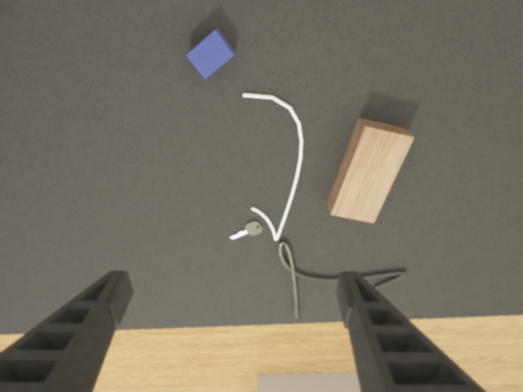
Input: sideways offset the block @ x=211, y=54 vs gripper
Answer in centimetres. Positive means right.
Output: -4.0
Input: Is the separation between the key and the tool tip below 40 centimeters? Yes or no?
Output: Yes.
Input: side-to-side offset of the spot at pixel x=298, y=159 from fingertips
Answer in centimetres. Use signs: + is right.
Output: 5.1
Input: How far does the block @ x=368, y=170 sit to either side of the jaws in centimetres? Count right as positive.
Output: 12.5
